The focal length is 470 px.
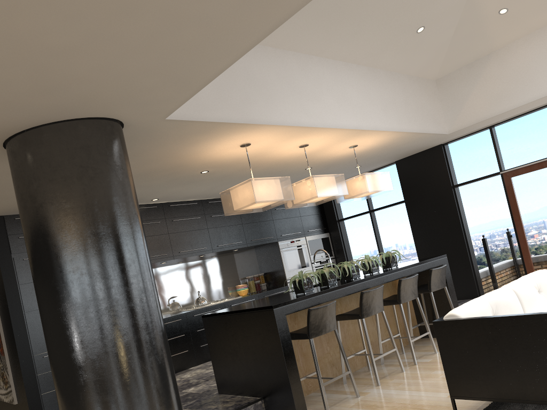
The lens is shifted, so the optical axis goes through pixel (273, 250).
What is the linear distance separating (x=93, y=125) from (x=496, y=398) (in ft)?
11.2

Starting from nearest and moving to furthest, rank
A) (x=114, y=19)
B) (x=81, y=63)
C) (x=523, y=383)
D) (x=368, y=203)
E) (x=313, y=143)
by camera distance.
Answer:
(x=114, y=19), (x=81, y=63), (x=523, y=383), (x=313, y=143), (x=368, y=203)

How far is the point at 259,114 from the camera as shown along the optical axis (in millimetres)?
4458

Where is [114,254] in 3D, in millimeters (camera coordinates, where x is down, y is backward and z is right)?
(34, -3360, -1136)

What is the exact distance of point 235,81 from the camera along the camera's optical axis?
4.34m

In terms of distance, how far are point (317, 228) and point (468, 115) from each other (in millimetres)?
3553

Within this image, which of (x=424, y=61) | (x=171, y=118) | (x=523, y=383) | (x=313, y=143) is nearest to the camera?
(x=523, y=383)

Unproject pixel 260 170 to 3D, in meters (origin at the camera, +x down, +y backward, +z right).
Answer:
(-1.09, -6.47, -0.17)

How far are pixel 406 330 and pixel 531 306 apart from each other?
1.47 meters

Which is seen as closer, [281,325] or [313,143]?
[281,325]

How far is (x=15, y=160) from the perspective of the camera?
3434 mm

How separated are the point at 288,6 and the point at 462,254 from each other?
5.94 meters

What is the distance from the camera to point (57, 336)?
3349 mm

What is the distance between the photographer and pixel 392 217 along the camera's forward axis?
8473 mm

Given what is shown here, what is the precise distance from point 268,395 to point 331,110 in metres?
3.07

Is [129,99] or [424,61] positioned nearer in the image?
[129,99]

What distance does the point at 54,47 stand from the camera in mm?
2423

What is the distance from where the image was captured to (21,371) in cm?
555

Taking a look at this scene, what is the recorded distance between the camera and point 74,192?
334 centimetres

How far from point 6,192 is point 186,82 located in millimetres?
2724

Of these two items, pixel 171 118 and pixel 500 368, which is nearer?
pixel 500 368

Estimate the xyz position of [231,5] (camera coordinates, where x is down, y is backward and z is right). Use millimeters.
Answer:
(-1250, -2403, -214)

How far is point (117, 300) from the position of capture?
333cm
